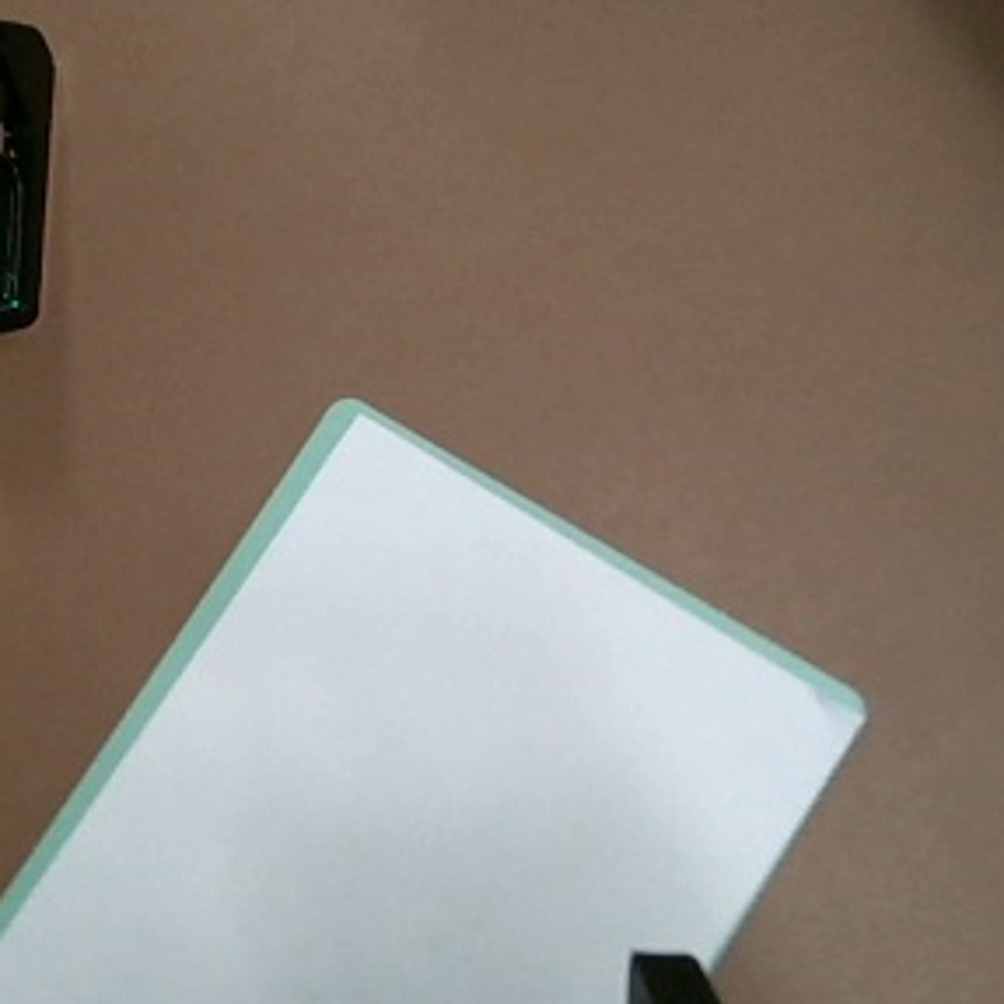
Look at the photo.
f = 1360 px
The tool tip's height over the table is 314 millimeters.
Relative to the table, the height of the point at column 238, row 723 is 0 millimeters.
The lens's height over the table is 480 millimeters.
